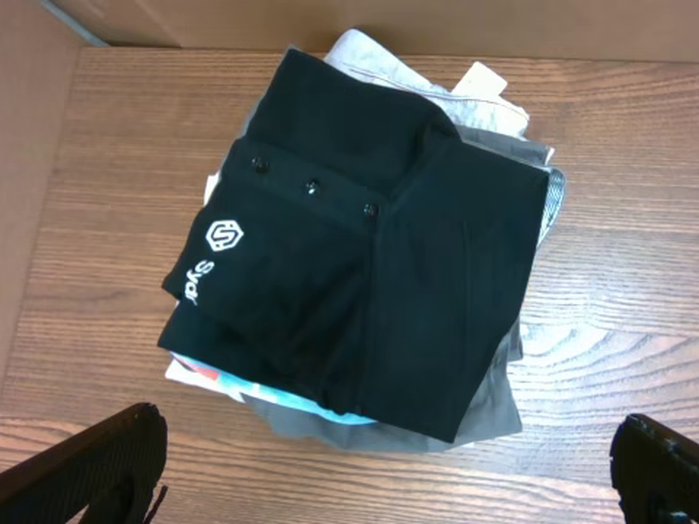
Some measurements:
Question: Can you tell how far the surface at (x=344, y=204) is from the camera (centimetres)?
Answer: 31 cm

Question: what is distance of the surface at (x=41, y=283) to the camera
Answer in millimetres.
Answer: 481 mm

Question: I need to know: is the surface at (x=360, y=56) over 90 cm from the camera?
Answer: nope

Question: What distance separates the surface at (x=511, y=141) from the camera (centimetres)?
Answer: 36 cm

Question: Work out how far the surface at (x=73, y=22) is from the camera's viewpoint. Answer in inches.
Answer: 20 in

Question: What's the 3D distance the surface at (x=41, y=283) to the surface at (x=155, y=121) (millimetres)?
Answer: 192 mm

